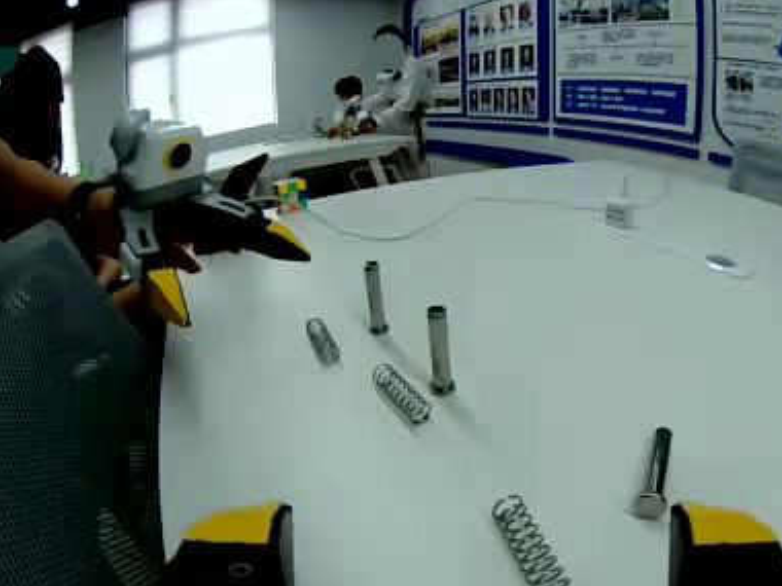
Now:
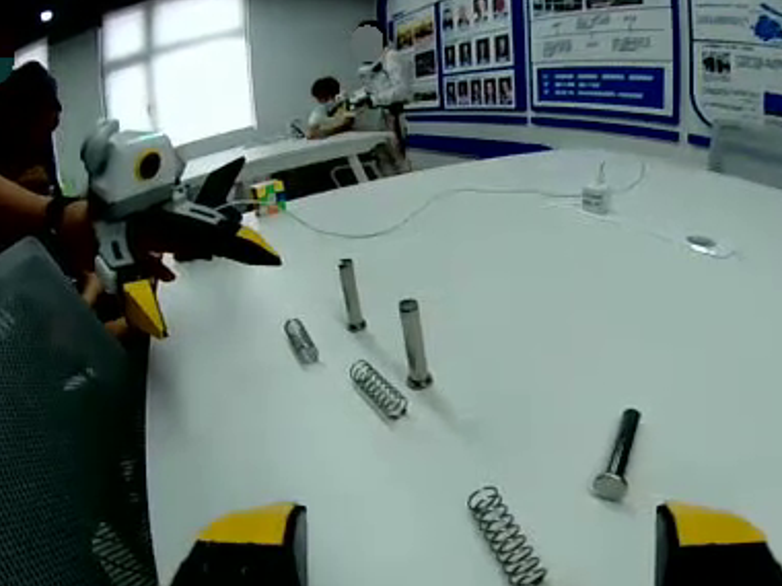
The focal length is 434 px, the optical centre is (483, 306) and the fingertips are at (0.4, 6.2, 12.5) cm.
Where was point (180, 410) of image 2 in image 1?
[197, 402]
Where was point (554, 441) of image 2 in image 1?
[579, 452]
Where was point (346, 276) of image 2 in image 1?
[371, 278]
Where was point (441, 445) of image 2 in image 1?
[461, 451]
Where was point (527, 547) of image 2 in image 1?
[551, 557]
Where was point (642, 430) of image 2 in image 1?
[672, 447]
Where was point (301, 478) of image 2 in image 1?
[316, 478]
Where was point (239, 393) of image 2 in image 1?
[258, 390]
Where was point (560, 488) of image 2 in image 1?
[590, 500]
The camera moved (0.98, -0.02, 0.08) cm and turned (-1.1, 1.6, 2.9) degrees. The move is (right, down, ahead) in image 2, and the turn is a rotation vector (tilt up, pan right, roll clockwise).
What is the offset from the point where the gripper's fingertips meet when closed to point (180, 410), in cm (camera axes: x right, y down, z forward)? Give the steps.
Match in image 1: (197, 402)
Lens distortion: too large to triangulate
Estimated depth ≈ 24.5 cm
Right of the camera ≈ -21.4 cm
Down from the camera ≈ 7.3 cm
Offset = (right, down, depth) − fingertips = (-21.4, 7.3, 24.5) − (0.4, 6.2, 12.5) = (-21.8, 1.1, 12.0) cm
Between the fingers? no
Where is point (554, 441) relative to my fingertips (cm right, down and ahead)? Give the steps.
Match in image 1: (579, 452)
Lens distortion: too large to triangulate
Estimated depth ≈ 22.3 cm
Right of the camera ≈ 3.8 cm
Down from the camera ≈ 7.3 cm
Offset = (right, down, depth) − fingertips = (3.8, 7.3, 22.3) − (0.4, 6.2, 12.5) = (3.4, 1.1, 9.8) cm
Between the fingers? no
